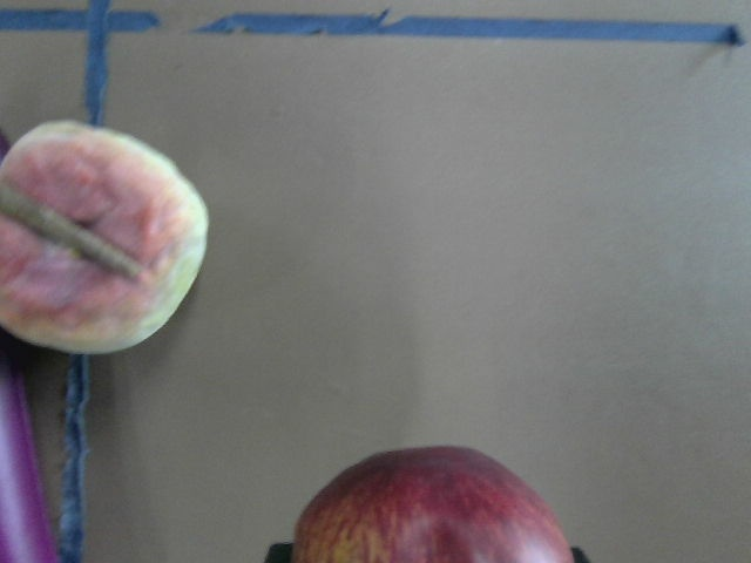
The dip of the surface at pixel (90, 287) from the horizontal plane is 11°.
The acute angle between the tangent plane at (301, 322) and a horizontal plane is 0°.
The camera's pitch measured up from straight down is 8°.
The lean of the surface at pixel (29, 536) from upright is 29°.
